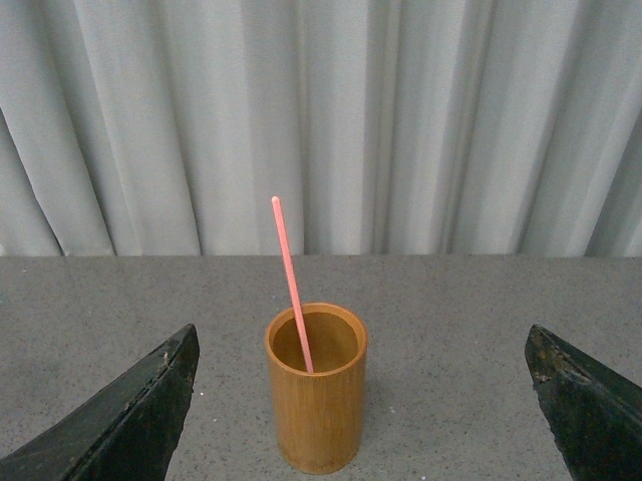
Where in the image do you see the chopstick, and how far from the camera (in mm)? 292,286, 334 millimeters
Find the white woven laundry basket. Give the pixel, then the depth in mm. Not in view.
